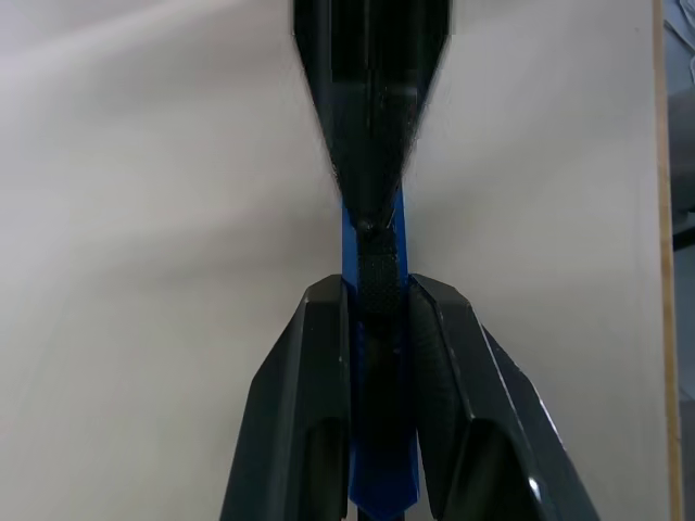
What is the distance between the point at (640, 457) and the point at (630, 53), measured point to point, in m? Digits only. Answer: 0.116
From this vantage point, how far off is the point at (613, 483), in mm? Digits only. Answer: 79
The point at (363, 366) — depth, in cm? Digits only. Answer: 8.4
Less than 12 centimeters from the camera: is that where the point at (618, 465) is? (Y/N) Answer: Y
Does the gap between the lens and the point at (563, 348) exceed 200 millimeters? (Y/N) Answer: N
